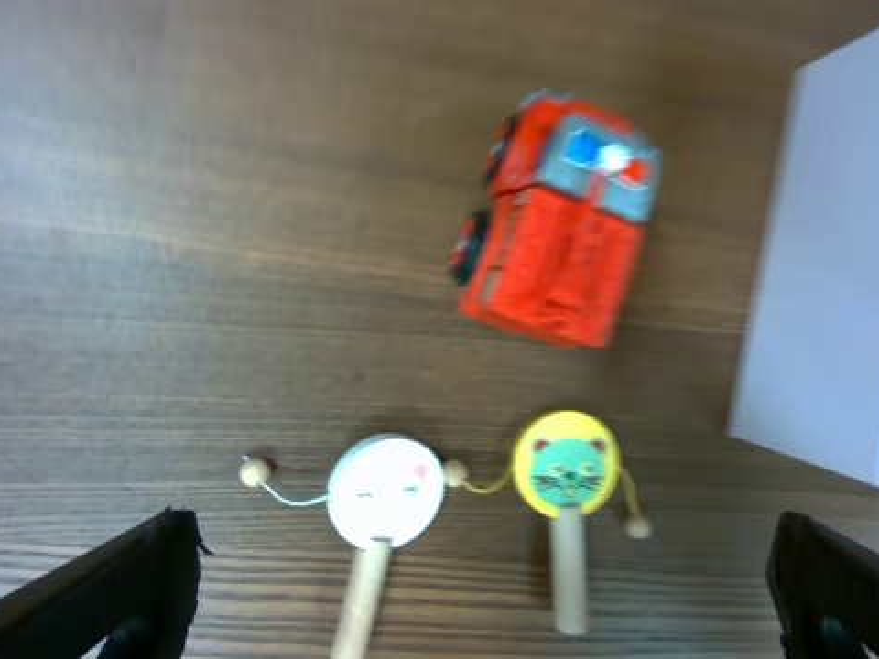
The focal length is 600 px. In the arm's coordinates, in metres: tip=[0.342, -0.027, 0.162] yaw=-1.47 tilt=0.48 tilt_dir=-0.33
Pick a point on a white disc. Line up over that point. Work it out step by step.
White disc: pixel (387, 484)
Spot straight below the gripper: (403, 396)
Gap right in the image ≈ -0.008 m
Gap up in the image ≈ -0.034 m
Image right, in the arm's axes = (cos(yaw), sin(yaw)) = (cos(-1.47), sin(-1.47)) = (0.101, -0.995)
Image up, in the arm's axes = (-sin(yaw), cos(yaw)) = (0.995, 0.101)
Move = gap right × image right + gap up × image up = -0.008 × (0.101, -0.995) + (-0.034) × (0.995, 0.101) = (-0.035, 0.005) m
New position = tip + move = (0.342, -0.027) + (-0.035, 0.005) = (0.307, -0.022) m
Length of the move = √((-0.035)² + 0.005²) = 0.035 m
Lined up before moving (within 0.02 m)? 0.035 ≥ 0.02, so no
